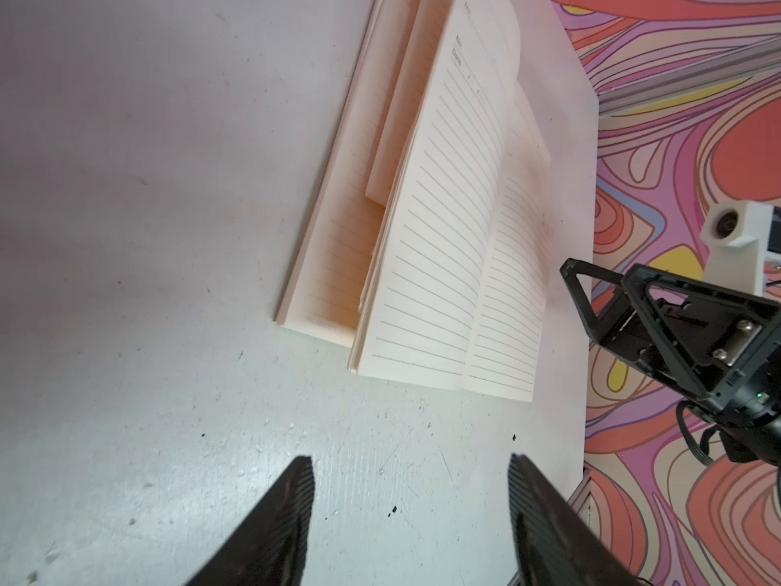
- When painting this scene from back to front, would the notebook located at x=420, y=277 be painted after the lined page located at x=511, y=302?
- yes
- With a depth crop keeping only points farther than some threshold, which of the notebook or the lined page could be kept while the other is removed?
- the lined page
- If the gripper visits the lined page and then comes home, is the outward part of the trip rightward as seen from the wrist camera?
- yes
